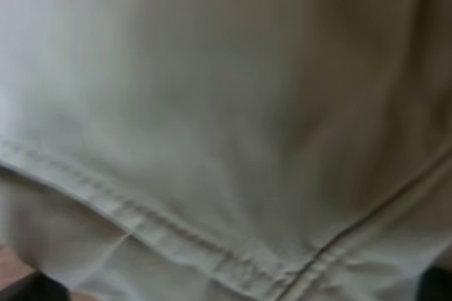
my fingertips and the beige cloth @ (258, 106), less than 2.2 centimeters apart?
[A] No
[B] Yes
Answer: A
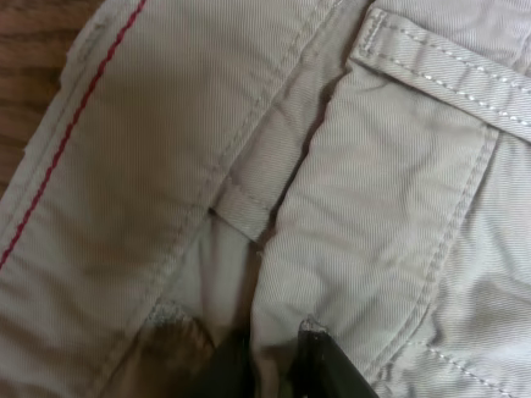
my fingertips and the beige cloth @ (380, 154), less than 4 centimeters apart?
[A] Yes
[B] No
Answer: B
